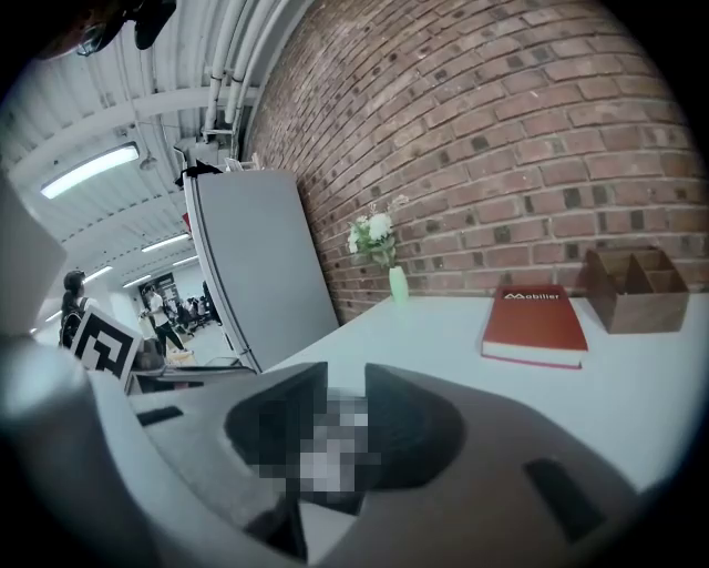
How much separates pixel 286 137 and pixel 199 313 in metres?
5.316

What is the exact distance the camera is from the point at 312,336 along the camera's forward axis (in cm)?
84.5

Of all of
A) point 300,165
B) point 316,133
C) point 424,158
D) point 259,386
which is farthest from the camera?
point 300,165

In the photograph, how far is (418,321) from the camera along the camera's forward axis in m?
0.408

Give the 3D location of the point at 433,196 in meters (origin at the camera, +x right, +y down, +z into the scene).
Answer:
(0.248, -0.248, 0.414)

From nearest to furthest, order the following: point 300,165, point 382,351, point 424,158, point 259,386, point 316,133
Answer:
point 259,386, point 382,351, point 424,158, point 316,133, point 300,165

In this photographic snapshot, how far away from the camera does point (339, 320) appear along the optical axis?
1.066 meters

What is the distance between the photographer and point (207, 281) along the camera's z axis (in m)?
0.552

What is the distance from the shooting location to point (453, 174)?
349 millimetres

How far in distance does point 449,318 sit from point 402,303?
0.185 meters

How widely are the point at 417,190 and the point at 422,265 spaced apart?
0.781 feet

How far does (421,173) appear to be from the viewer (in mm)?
410

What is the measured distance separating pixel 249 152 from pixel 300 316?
1865mm

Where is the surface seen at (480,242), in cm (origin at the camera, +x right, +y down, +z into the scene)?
(34.9, -10.8, 36.3)

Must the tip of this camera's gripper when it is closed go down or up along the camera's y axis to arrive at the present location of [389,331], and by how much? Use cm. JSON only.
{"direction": "down", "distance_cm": 6.6}

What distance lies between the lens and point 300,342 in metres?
0.803

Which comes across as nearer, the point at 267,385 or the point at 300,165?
the point at 267,385

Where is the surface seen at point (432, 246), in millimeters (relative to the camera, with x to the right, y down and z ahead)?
(263, -113, 473)

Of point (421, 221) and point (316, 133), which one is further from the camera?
point (316, 133)

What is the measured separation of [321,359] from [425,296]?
0.393 metres

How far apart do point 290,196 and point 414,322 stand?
812 millimetres

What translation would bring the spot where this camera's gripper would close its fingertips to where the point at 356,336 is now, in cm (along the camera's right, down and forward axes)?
(3.2, 8.6, 32.2)

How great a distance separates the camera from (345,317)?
100.5 cm

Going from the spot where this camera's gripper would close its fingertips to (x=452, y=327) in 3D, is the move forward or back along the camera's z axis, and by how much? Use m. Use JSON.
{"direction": "forward", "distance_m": 0.223}

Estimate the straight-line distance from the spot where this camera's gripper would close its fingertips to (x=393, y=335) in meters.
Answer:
0.306

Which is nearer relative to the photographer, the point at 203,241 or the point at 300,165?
the point at 203,241

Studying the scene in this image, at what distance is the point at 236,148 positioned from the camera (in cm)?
132.9
